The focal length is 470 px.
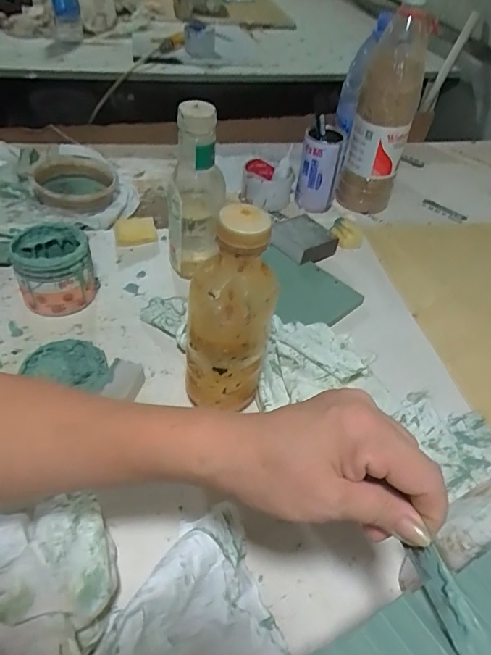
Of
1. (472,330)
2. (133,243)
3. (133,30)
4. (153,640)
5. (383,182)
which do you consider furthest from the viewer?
(133,30)

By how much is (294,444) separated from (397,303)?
0.414 m

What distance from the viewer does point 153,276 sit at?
0.596 meters

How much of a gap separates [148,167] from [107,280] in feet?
1.135

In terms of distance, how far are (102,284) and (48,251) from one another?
7.2cm

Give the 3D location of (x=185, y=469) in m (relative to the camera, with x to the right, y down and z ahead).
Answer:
(-0.033, 0.077, 0.255)

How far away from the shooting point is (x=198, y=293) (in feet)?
1.190

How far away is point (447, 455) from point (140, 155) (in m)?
0.721

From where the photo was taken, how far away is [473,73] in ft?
4.501

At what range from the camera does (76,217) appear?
0.678m

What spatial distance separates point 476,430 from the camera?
46.3 cm

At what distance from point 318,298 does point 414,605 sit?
0.383 m

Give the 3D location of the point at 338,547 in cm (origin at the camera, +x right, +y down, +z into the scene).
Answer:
(7.6, 17.9, 38.1)

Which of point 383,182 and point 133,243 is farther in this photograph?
point 383,182

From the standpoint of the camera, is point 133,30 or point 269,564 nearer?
point 269,564

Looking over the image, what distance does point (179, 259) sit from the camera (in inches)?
23.28

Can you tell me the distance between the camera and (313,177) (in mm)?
736

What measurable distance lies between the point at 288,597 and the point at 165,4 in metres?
1.765

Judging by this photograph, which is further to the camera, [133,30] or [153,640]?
[133,30]

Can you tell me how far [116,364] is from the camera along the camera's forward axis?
1.529 feet

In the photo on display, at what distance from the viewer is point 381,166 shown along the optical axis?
737 mm

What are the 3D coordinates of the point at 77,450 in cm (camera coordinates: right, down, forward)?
(-9.1, 6.7, 25.5)

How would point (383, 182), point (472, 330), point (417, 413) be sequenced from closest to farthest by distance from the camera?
1. point (417, 413)
2. point (472, 330)
3. point (383, 182)
